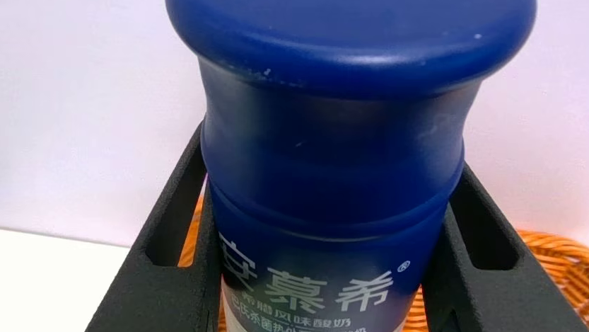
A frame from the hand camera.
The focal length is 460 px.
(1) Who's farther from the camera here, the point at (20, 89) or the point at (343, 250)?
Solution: the point at (20, 89)
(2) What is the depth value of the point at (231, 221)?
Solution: around 3.1 inches
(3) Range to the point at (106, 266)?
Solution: around 15.6 inches
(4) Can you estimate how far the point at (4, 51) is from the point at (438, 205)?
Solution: around 12.3 inches
